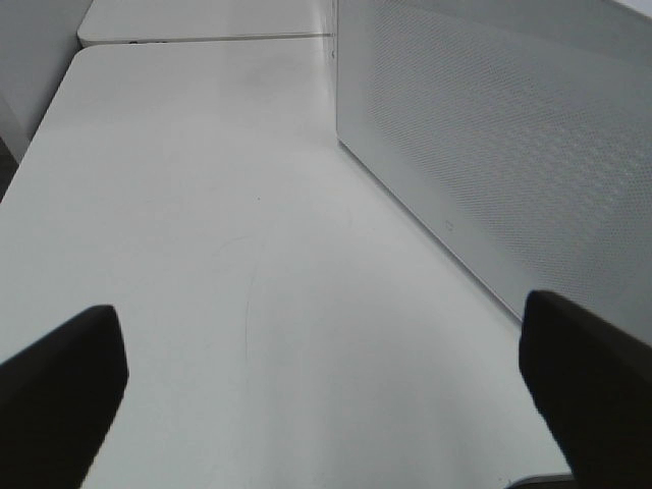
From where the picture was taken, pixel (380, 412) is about 35.8 cm away.
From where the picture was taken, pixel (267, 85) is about 64.2 cm away.
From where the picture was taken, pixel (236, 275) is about 44.1 cm away.
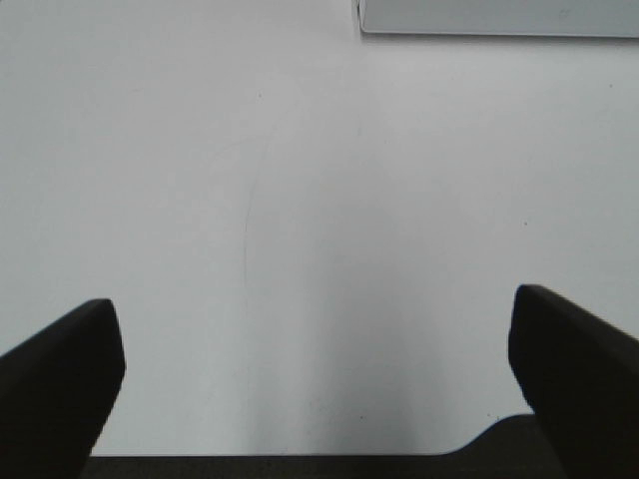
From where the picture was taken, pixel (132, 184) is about 40.4 cm away.
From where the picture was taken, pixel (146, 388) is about 33.8 cm away.
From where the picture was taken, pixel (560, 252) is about 38.5 cm away.
